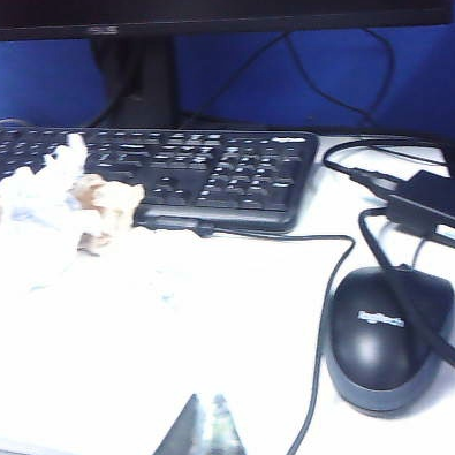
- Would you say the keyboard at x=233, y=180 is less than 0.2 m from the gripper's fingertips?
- No
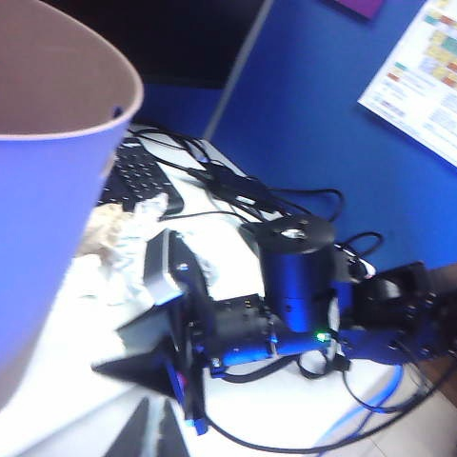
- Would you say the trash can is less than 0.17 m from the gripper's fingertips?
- No
